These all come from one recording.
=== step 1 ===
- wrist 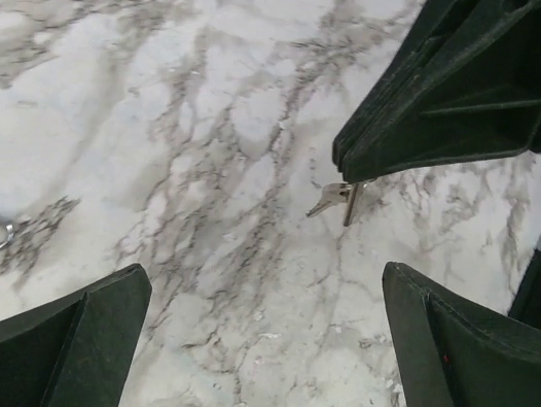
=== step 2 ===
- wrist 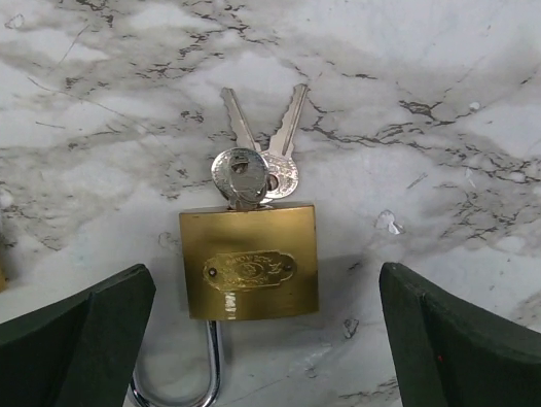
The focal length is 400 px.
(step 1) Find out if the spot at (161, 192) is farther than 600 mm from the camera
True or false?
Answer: False
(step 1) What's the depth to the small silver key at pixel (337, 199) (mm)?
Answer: 186 mm
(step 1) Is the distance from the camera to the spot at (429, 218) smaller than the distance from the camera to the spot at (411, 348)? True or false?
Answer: False
